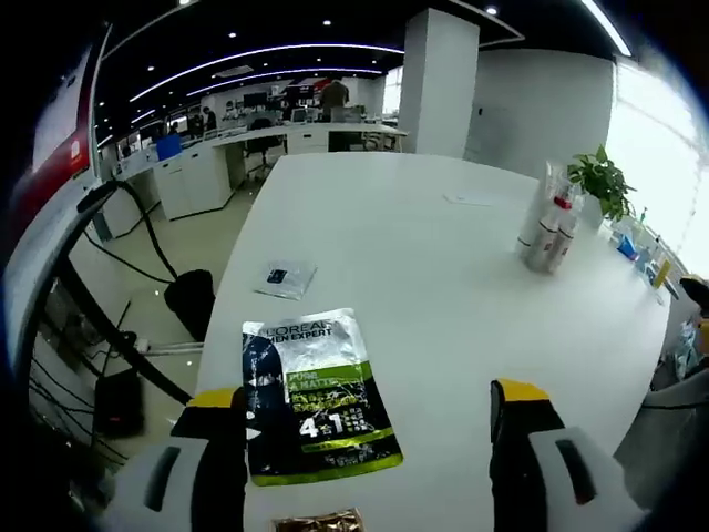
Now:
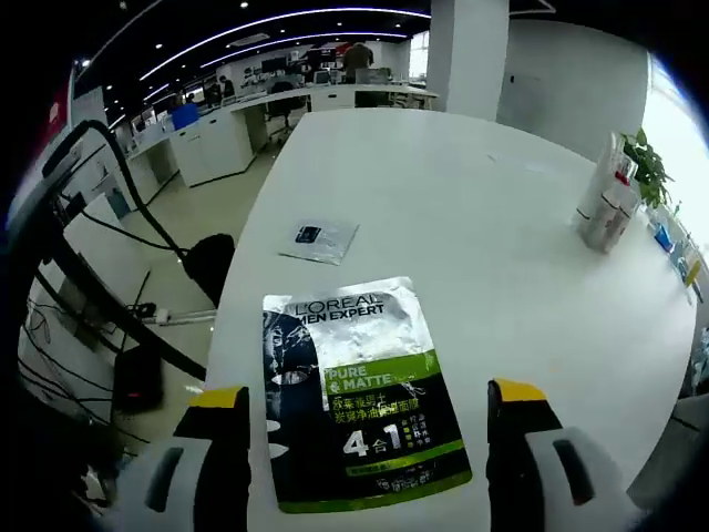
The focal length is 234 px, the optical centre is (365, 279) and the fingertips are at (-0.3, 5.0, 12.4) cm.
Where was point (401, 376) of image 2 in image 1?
[343, 379]
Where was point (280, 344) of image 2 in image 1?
[255, 357]
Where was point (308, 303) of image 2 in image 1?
[276, 328]
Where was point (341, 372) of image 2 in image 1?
[299, 376]
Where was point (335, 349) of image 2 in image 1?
[294, 360]
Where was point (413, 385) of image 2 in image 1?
[352, 386]
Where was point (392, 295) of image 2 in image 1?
[338, 322]
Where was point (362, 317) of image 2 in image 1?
[315, 338]
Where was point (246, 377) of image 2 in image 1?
[229, 381]
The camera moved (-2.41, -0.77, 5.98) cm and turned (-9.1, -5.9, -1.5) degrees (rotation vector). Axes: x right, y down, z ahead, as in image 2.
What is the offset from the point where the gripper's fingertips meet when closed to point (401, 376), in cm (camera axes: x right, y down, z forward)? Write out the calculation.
In image 1: (343, 379)
Lens distortion: small
Corrected for the turn = (343, 379) rotated by (9.1, 5.9, 1.5) degrees = (366, 337)
Parallax in y = 337 - 376 = -39 px
Pixels from centre = 337 - 279 = 58 px
Depth = (focal length * move down - pixels from centre * move ahead) / parallax = (234 * (-0.77) - 58 * 5.98) / (-39) = (-180.18 - 346.84) / (-39) = -527.02 / (-39) = 13.5 cm
Right of the camera ≈ 2.3 cm
Down from the camera ≈ 6.0 cm
Offset = (right, down, depth) - fingertips = (2.3, 6.0, 13.5) - (-0.3, 5.0, 12.4) = (2.6, 1.0, 1.1) cm
Between the fingers? maybe
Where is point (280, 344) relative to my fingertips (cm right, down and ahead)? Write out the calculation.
In image 1: (255, 357)
Lens distortion: too large to triangulate
Depth by eye ≈ 15.5 cm
Right of the camera ≈ -6.0 cm
Down from the camera ≈ 4.6 cm
Offset = (right, down, depth) - fingertips = (-6.0, 4.6, 15.5) - (-0.3, 5.0, 12.4) = (-5.7, -0.4, 3.1) cm
Between the fingers? no
